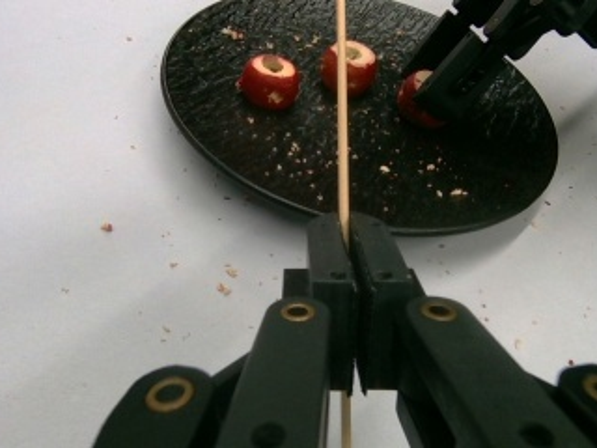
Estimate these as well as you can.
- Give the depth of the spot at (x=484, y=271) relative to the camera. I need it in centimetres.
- 18 centimetres
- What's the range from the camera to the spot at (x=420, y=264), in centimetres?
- 17 centimetres
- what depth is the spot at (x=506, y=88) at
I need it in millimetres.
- 240 millimetres
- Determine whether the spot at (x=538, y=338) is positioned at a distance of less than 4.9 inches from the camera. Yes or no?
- no
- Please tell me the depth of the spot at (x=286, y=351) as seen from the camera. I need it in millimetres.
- 61 millimetres
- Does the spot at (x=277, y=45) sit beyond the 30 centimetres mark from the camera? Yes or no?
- no
